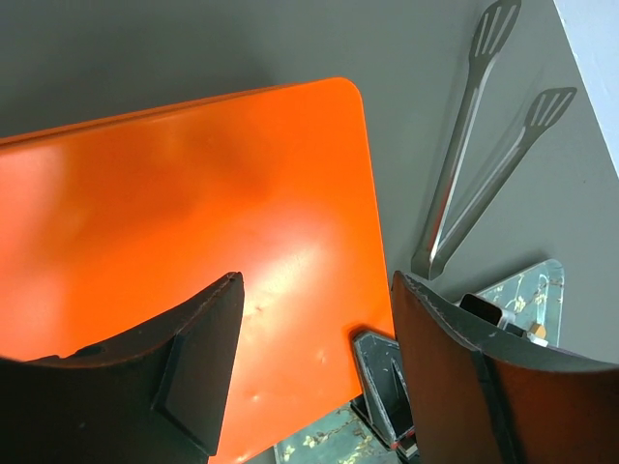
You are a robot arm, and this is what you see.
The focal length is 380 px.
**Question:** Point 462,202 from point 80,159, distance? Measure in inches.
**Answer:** Around 14.2in.

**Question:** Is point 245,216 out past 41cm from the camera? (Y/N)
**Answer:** N

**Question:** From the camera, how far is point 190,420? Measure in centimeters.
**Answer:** The depth is 9.1cm.

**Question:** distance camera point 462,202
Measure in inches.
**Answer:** Somewhere near 15.9in.

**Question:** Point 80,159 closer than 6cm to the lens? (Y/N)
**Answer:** N

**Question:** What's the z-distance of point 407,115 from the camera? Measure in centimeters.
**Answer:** I'd say 34.3cm.

